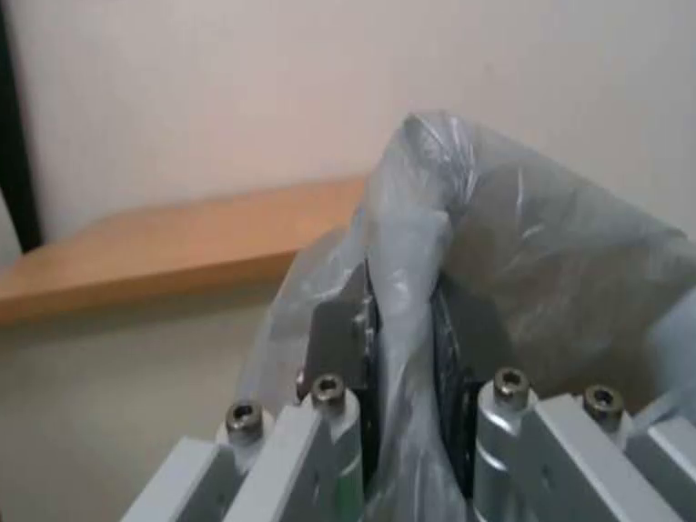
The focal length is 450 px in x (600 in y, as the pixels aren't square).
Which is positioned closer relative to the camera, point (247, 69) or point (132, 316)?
point (132, 316)

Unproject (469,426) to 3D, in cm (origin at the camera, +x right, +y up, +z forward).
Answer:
(2.7, -2.8, 9.8)

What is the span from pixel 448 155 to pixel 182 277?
0.791ft

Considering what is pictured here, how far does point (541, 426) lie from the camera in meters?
0.080

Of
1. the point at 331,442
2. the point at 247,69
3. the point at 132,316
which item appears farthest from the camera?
the point at 247,69

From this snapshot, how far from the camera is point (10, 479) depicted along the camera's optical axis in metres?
0.348

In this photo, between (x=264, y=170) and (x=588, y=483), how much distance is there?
624 mm

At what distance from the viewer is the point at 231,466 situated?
8.8cm

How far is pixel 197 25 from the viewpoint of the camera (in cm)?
60.6

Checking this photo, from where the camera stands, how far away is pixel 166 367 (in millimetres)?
349

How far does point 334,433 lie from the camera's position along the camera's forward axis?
93 mm

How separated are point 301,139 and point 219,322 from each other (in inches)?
13.96

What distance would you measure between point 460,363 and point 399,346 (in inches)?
0.78

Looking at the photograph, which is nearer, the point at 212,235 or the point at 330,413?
the point at 330,413

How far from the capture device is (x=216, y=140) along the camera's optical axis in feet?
2.101

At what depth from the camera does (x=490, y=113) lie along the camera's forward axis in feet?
2.286

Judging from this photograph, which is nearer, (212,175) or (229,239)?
(229,239)

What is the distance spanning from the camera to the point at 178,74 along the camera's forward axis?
2.017 feet

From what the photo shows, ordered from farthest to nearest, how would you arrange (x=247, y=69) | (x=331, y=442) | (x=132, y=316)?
(x=247, y=69) > (x=132, y=316) > (x=331, y=442)

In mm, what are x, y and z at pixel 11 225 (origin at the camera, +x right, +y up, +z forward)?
(-423, 34, 568)

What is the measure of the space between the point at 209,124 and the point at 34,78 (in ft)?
0.736

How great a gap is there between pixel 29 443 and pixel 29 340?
2.48 inches

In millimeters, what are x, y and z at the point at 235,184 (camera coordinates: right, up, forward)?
(-163, 84, 654)
